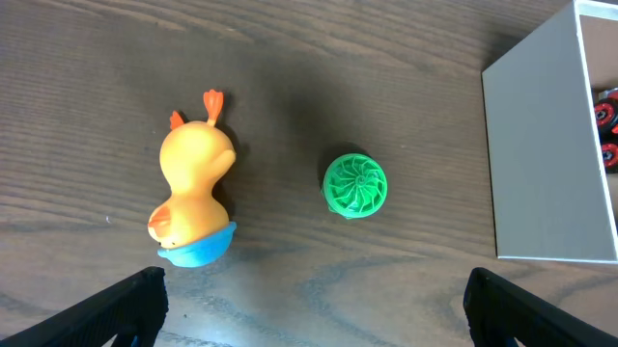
### Distance from the jaw tips to the yellow duck at pixel (x=191, y=227) along the approach axis?
roughly 0.095 m

### Could you work out how far sideways the hand has to go to line up with the yellow duck at pixel (x=191, y=227)?
left 0.077 m

